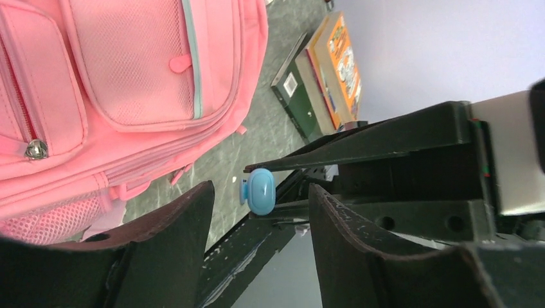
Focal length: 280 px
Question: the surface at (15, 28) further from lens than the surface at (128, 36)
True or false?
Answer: false

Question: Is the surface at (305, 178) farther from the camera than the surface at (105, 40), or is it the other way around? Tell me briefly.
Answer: It's the surface at (305, 178).

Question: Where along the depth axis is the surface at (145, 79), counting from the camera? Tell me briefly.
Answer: That's 0.239 metres.

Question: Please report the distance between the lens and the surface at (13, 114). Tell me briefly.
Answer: The camera is 0.180 metres from the surface at (13, 114).

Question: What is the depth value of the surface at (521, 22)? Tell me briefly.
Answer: I'd say 0.489 metres.

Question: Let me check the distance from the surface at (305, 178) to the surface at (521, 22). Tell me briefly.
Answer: That's roughly 0.479 metres.

